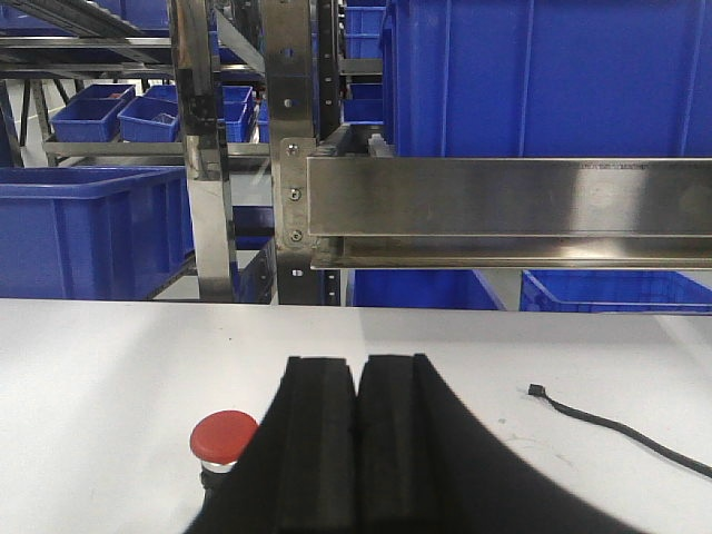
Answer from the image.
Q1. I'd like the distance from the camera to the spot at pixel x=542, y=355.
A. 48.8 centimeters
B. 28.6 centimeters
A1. A

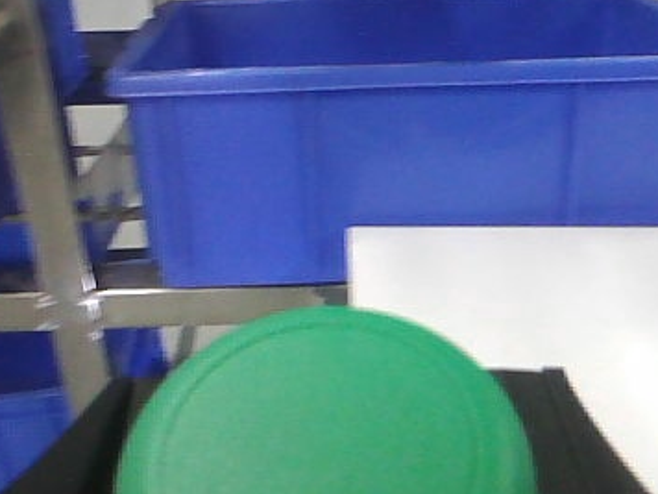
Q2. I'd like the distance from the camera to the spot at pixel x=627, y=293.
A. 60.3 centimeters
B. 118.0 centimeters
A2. A

